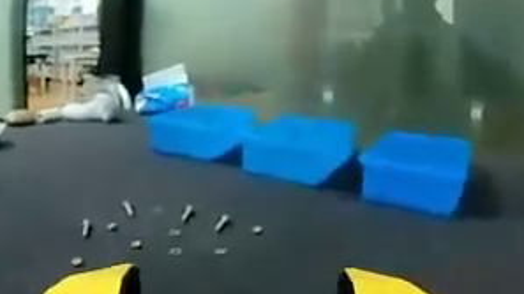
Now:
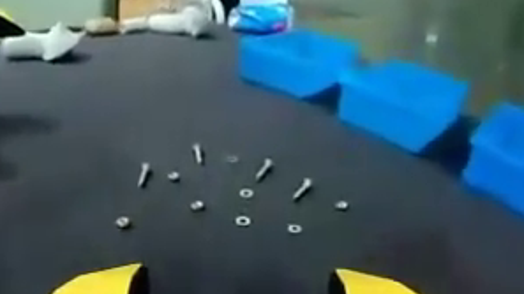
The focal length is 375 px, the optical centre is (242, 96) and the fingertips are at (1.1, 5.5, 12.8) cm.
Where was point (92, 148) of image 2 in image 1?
[36, 212]
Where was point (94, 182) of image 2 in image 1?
[44, 236]
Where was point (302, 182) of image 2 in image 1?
[221, 218]
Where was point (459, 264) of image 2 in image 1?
[374, 258]
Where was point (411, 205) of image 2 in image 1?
[319, 222]
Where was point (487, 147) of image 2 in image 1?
[378, 162]
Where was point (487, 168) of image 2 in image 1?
[381, 180]
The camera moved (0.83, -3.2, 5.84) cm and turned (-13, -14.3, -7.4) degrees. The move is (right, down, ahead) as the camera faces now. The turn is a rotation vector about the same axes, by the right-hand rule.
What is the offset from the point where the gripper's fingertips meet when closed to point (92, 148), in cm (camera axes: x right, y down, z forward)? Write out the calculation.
Same point in image 1: (36, 212)
Lens distortion: too large to triangulate
Depth by eye ≈ 31.7 cm
Right of the camera ≈ -13.5 cm
Down from the camera ≈ 4.8 cm
From the fingertips = (right, down, depth) - fingertips = (-13.5, 4.8, 31.7) - (1.1, 5.5, 12.8) = (-14.6, -0.7, 18.9) cm
If I closed now, would that point be between the fingertips? no
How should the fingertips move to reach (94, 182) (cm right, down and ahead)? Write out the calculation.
Same point in image 1: (44, 236)
Lens distortion: too large to triangulate
Depth by eye ≈ 27.3 cm
Right of the camera ≈ -11.7 cm
Down from the camera ≈ 6.8 cm
From the fingertips = (right, down, depth) - fingertips = (-11.7, 6.8, 27.3) - (1.1, 5.5, 12.8) = (-12.8, 1.3, 14.5) cm
If I closed now, would that point be between the fingertips? no
